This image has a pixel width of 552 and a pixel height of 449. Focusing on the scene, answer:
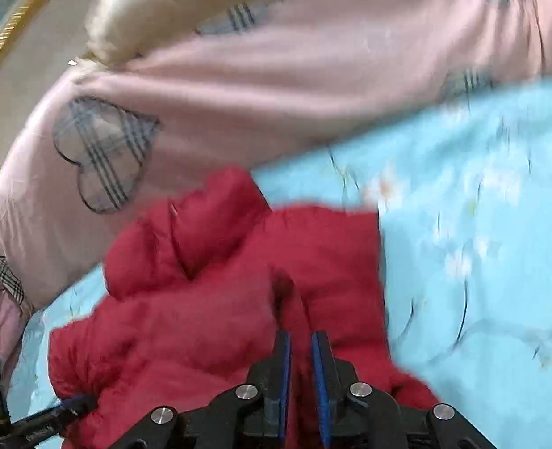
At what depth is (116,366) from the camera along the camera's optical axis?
0.19 metres

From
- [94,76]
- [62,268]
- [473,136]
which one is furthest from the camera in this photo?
[62,268]

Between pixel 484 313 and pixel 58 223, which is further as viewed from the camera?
pixel 58 223

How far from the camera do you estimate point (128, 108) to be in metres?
0.35

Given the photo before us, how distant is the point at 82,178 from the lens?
1.261ft

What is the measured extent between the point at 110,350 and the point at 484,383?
297 millimetres

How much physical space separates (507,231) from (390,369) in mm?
175

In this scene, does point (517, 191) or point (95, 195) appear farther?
point (95, 195)

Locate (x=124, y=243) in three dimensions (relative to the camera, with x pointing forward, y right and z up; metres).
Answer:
(0.347, -0.214, -0.021)

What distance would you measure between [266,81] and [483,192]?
302 millimetres

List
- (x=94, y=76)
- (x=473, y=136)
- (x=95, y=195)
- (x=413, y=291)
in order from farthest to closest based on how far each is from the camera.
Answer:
1. (x=95, y=195)
2. (x=94, y=76)
3. (x=473, y=136)
4. (x=413, y=291)

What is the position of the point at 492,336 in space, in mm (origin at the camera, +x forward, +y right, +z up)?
(139, 154, -74)

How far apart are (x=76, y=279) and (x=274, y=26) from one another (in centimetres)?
62.7

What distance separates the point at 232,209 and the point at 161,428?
0.27m

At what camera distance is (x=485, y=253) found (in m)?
0.19

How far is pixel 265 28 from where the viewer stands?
327 mm

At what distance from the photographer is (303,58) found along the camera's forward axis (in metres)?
0.33

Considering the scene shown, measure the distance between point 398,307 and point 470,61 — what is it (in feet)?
1.31

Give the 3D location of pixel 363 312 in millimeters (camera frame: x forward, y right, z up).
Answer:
(172, 58, -58)

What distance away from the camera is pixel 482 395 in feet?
0.38

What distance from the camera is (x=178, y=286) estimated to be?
0.32 m

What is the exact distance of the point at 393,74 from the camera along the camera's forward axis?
327mm
